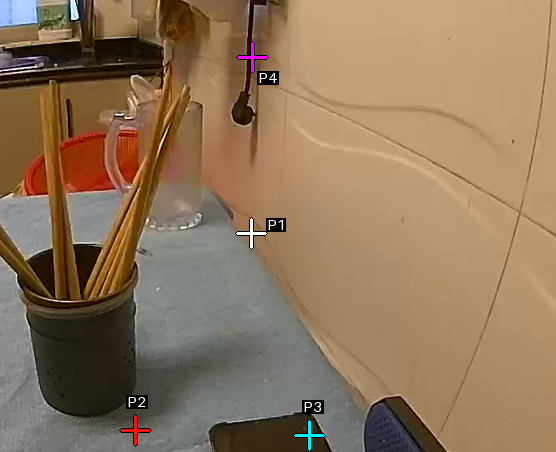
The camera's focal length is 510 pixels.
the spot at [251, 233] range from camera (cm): 92.8
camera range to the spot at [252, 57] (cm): 83.1
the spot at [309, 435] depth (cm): 32.4
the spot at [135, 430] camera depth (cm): 31.8
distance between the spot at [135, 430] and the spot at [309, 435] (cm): 11.9
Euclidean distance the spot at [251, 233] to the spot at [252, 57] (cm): 31.6
